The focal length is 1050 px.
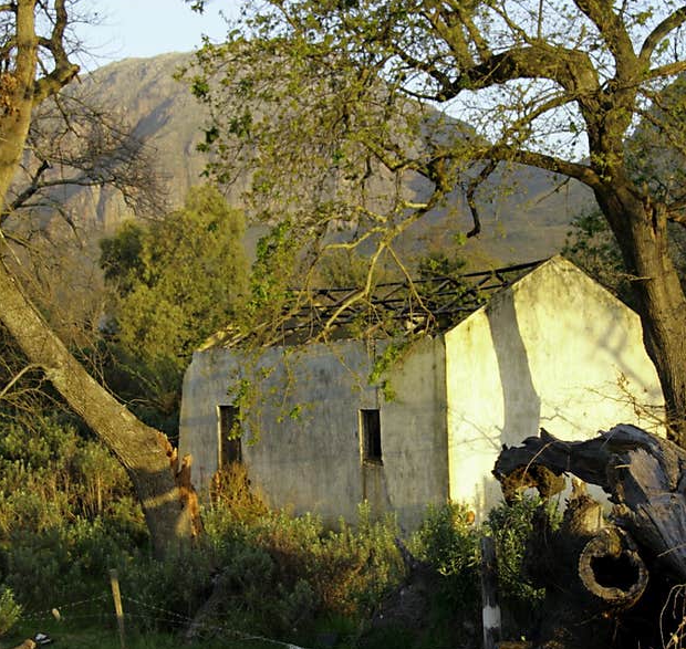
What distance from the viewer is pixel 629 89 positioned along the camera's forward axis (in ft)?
47.4

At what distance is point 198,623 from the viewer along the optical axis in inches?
460

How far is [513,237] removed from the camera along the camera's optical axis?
7205 centimetres

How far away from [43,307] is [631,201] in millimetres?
11673

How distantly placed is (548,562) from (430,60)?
875cm

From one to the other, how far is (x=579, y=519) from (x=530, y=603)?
1.45 metres

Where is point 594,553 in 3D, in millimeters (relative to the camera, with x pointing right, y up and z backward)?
(1576, -1434, -6490)

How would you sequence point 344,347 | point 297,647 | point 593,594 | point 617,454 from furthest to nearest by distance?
1. point 344,347
2. point 297,647
3. point 617,454
4. point 593,594

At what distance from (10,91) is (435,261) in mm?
7044

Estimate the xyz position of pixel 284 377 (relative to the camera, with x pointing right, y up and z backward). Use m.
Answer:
(-1.06, -0.97, -19.27)

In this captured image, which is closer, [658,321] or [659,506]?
[659,506]

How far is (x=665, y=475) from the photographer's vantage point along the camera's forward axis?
7221 millimetres

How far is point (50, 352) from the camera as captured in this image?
13918 mm

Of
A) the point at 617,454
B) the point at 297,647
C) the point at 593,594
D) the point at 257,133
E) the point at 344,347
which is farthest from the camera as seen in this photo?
the point at 344,347

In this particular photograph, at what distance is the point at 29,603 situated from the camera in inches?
536

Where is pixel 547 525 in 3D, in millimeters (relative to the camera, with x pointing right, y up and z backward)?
(1600, -1578, -8142)

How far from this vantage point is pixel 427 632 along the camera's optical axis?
9724mm

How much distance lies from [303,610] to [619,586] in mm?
5434

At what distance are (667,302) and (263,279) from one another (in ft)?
20.5

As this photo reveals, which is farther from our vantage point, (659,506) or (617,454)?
(617,454)

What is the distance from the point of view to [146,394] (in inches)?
1219

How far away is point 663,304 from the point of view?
15.2 m

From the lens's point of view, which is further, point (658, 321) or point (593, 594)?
point (658, 321)
